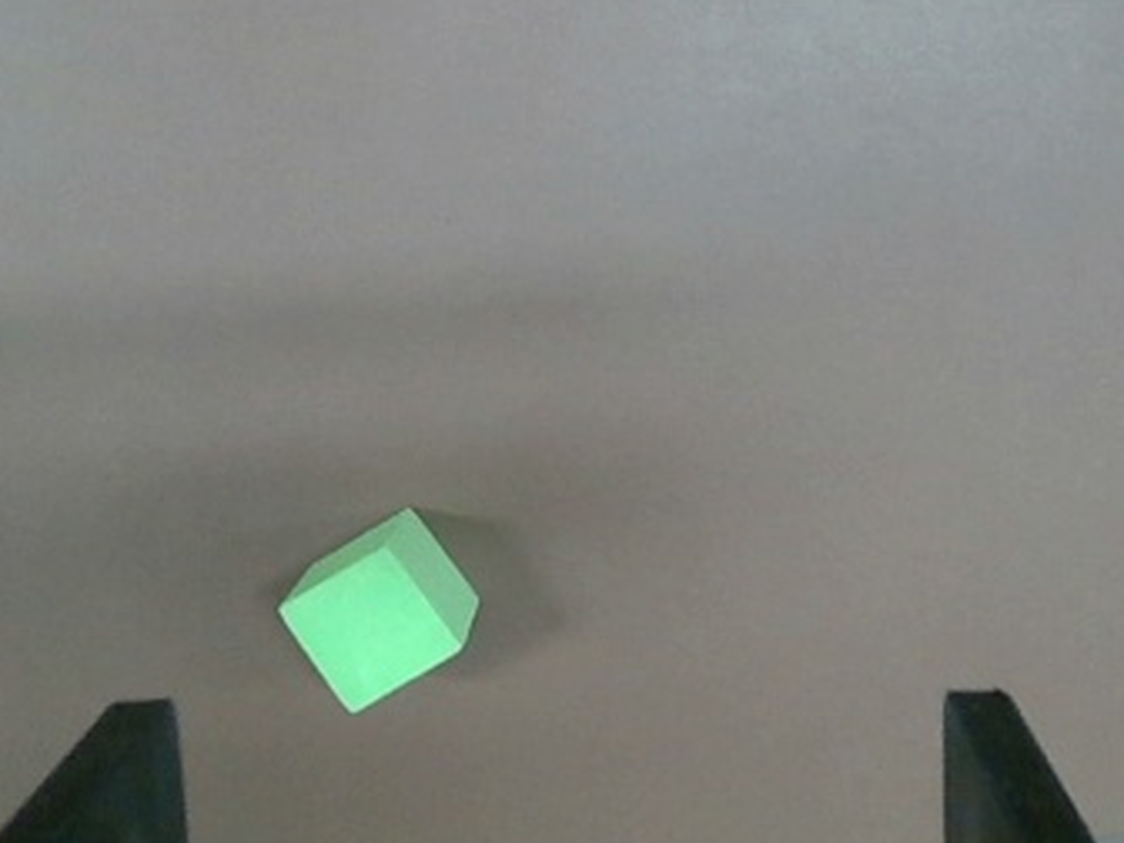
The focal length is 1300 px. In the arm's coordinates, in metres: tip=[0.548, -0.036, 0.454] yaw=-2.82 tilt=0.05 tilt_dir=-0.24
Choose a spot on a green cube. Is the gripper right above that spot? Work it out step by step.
Green cube: at (379, 607)
Going straight down, the gripper lands at: (662, 278)
Error right in the image ~ -0.125 m
Error up in the image ~ -0.139 m
Image right, in the arm's axes = (cos(yaw), sin(yaw)) = (cos(-2.82), sin(-2.82)) = (-0.949, -0.316)
Image up, in the arm's axes = (-sin(yaw), cos(yaw)) = (0.316, -0.949)
Move = error right * image right + error up * image up = -0.125 * (-0.949, -0.316) + (-0.139) * (0.316, -0.949) = (0.075, 0.171) m
Goal = tip + move = (0.548, -0.036) + (0.075, 0.171) = (0.623, 0.135) m
Length of the move = sqrt(0.075**2 + 0.171**2) = 0.187 m
Lined up (within 0.02 m)? 0.187 >= 0.02, so no
